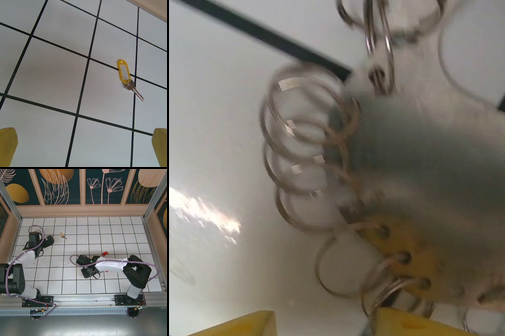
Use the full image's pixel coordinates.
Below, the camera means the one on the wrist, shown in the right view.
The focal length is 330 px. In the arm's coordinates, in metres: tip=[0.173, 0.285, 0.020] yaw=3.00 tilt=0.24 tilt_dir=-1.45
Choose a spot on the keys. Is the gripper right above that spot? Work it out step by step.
Keys: pixel (402, 251)
Where the gripper would land: (327, 305)
Offset right in the picture ≈ 0.022 m
Offset up in the picture ≈ 0.019 m
Picture right, in the arm's axes = (cos(yaw), sin(yaw)) = (cos(3.00), sin(3.00)) = (-0.990, 0.141)
Picture up, in the arm's axes = (-sin(yaw), cos(yaw)) = (-0.141, -0.990)
Move = offset right × picture right + offset up × picture up = 0.022 × (-0.990, 0.141) + 0.019 × (-0.141, -0.990) = (-0.024, -0.016) m
Goal = tip + move = (0.173, 0.285) + (-0.024, -0.016) = (0.149, 0.269) m
Length of the move = √((-0.024)² + (-0.016)²) = 0.029 m
Lined up (within 0.02 m)? 0.029 ≥ 0.02, so no
